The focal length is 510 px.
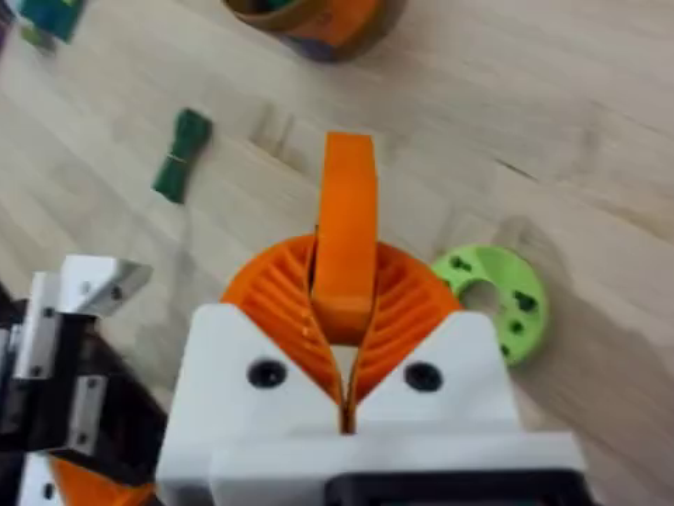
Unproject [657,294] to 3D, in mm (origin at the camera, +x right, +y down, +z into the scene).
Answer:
(209, 27, 338)

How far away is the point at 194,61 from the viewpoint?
0.59 meters

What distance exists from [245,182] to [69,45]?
0.42 meters

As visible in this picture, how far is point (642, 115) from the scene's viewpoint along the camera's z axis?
359 millimetres

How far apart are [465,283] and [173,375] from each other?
0.31 meters

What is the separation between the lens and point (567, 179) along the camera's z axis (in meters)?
0.38

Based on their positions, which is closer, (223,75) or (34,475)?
(34,475)

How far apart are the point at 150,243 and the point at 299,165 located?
20.3 cm

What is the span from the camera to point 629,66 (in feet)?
1.21

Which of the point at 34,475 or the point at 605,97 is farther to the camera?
the point at 605,97

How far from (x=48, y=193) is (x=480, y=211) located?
575 millimetres

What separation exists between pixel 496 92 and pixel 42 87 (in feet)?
2.15

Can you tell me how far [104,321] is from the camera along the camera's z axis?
1.917 ft

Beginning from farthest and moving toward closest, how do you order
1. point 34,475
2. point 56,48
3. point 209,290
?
point 56,48 → point 209,290 → point 34,475

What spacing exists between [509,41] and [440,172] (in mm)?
118

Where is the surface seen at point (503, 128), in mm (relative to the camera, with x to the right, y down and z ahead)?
(131, -99, 407)

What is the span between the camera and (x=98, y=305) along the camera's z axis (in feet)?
1.17

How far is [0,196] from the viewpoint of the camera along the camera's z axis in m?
0.74

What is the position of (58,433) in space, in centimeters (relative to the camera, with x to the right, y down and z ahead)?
(-17.9, 11.6, 32.8)

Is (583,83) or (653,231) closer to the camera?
(653,231)

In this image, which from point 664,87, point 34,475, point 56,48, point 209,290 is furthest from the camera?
point 56,48

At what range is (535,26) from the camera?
40.6 cm

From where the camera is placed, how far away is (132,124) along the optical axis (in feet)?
2.05
